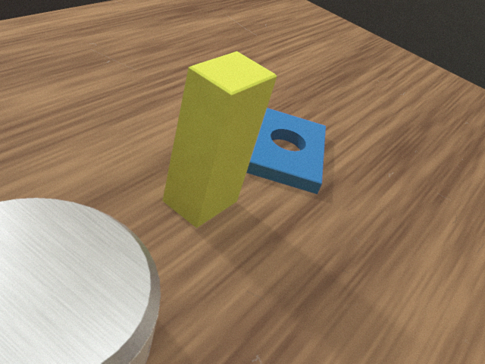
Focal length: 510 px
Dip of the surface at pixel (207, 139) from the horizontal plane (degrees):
90 degrees
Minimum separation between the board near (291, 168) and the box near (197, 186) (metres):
0.023 m
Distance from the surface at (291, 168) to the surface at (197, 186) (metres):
0.076 m
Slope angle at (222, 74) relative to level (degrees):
0 degrees
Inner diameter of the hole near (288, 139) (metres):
0.023 m
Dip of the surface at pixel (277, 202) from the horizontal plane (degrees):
0 degrees
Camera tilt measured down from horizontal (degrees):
38 degrees
